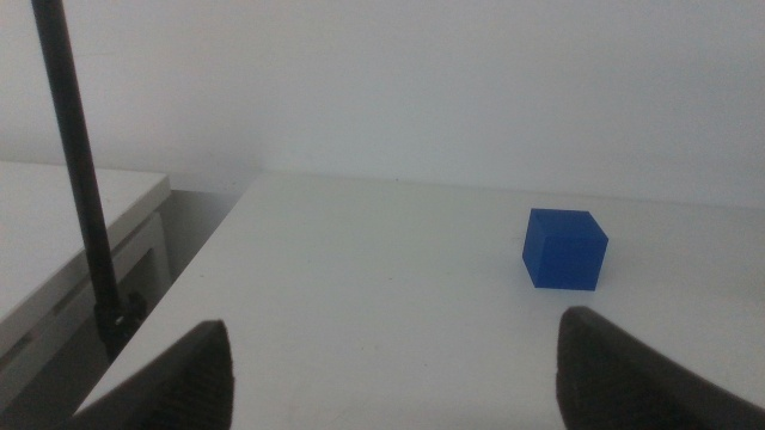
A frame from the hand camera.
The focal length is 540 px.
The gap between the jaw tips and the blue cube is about 13.9 inches.
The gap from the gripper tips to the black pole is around 17.5 inches.
